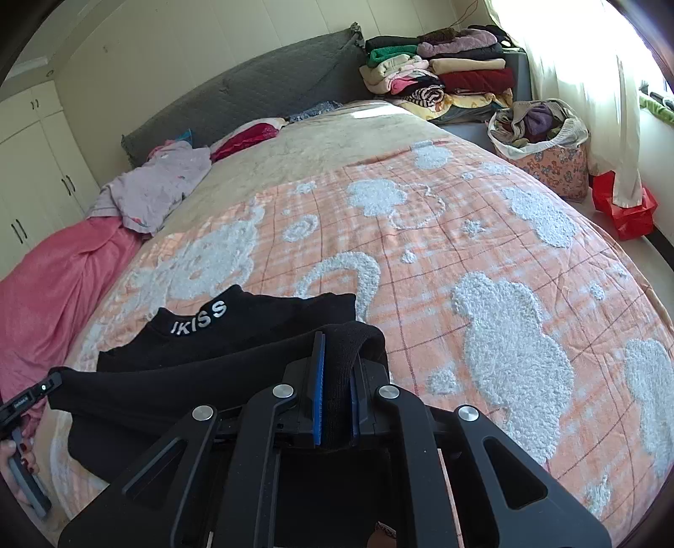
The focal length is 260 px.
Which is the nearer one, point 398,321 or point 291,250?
point 398,321

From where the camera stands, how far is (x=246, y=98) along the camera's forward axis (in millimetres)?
1499

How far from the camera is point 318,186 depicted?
51.0 cm

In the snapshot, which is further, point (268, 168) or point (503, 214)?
point (268, 168)

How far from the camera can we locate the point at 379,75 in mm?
1171

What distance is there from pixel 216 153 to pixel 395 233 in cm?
148.9

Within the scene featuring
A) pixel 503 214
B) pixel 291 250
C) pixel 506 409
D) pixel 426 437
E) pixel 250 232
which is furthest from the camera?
pixel 250 232

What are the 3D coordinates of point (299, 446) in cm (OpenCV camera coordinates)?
(-1.0, 4.8, 6.2)

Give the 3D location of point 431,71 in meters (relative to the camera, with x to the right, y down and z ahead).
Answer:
(0.549, -1.177, 1.058)

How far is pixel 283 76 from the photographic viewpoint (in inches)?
56.27

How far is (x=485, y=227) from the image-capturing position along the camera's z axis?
27.2cm

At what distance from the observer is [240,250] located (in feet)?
1.340

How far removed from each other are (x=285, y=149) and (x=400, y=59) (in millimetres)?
976

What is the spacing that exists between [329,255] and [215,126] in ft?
6.277

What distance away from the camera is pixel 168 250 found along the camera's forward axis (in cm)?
53.2

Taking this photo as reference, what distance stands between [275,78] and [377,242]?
1.849 m

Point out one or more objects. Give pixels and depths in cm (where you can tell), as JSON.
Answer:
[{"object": "grey headboard", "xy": [253, 93], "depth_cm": 148.3}, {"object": "red bag", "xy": [633, 223]}]

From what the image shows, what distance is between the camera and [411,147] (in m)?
0.528
